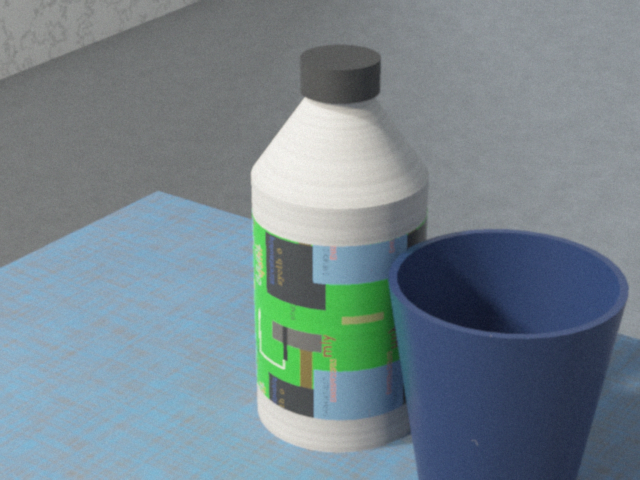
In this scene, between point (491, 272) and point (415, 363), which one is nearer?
point (415, 363)

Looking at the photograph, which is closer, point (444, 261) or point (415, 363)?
point (415, 363)

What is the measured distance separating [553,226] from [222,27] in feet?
5.29

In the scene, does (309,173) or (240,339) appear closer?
(309,173)

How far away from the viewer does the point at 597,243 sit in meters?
2.81

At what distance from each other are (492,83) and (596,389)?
128.20 inches

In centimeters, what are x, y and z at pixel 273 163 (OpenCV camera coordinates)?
(-1.7, -2.9, 51.7)

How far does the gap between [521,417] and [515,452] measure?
0.02 meters

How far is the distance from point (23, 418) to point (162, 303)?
0.11m

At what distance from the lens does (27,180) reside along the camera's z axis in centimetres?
311.2

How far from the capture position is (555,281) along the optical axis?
52.8 cm

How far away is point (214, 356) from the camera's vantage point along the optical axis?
2.015 ft

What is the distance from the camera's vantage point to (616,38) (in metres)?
4.04

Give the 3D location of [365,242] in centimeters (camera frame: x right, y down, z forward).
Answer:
(1.7, 0.1, 50.8)

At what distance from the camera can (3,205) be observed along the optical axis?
2989 mm

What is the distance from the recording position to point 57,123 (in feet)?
11.27

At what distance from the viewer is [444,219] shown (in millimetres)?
2915
